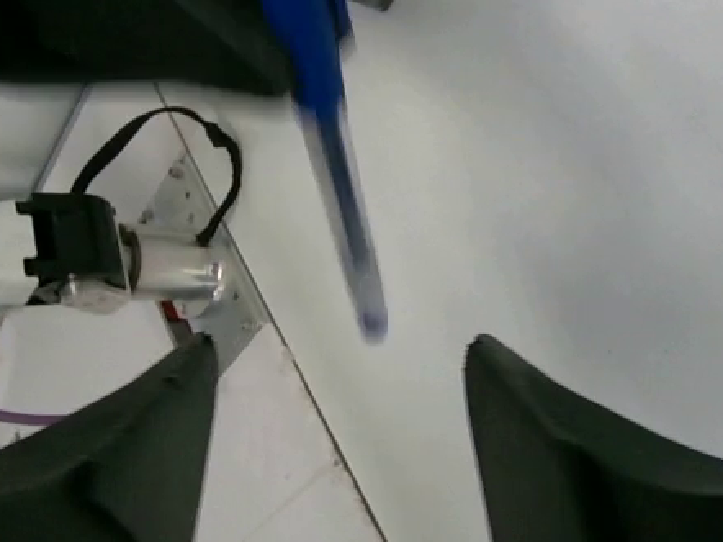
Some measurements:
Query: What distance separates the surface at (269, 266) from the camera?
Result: 53.6cm
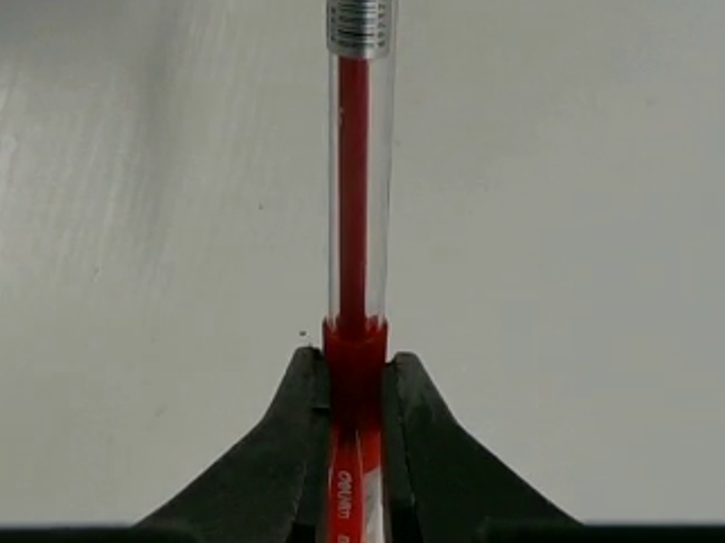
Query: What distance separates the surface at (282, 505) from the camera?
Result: 8.4cm
